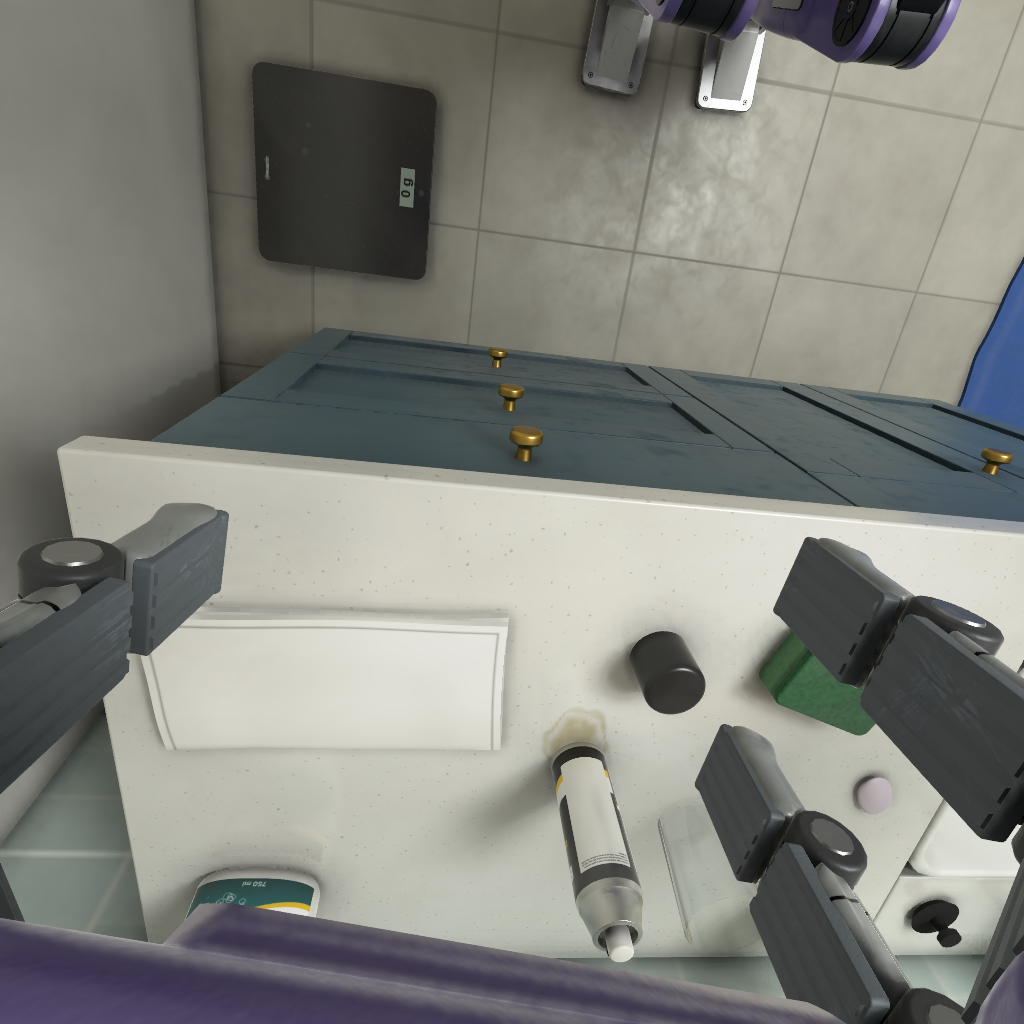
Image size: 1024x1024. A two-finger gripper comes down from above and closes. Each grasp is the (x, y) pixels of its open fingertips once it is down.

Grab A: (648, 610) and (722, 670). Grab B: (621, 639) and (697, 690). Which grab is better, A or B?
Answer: B

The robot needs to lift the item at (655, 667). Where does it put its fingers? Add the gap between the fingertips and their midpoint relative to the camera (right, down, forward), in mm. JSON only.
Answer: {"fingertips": [[622, 680], [703, 645]], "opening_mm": 67, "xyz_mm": [116, 116, 462]}

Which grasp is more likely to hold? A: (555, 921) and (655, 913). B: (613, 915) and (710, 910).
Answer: A

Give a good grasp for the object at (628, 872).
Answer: [[562, 912], [657, 892]]

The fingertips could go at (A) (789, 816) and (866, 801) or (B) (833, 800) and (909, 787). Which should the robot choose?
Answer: B

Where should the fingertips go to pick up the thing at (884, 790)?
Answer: [[842, 804], [902, 778]]

